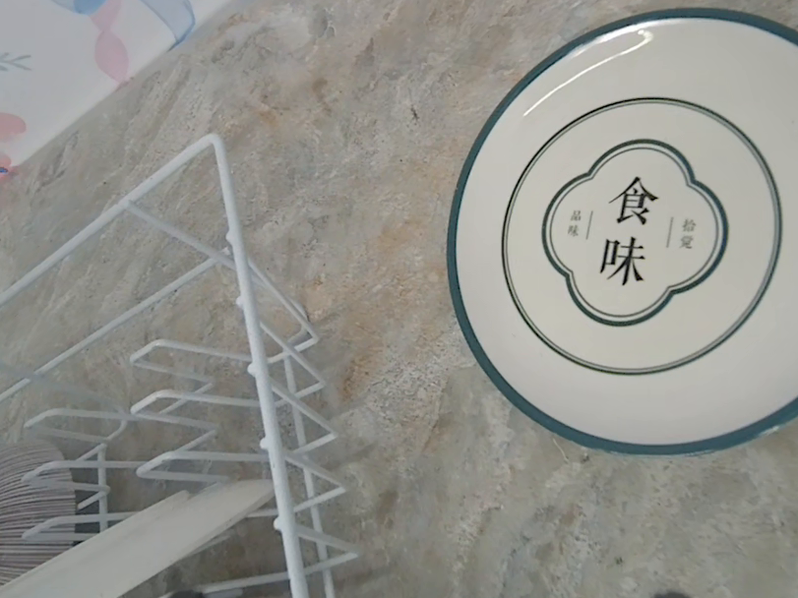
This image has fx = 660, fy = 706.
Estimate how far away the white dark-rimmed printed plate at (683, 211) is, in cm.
26.3
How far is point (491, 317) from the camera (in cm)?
30.1
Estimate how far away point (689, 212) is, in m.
0.28
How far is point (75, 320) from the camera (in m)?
0.48
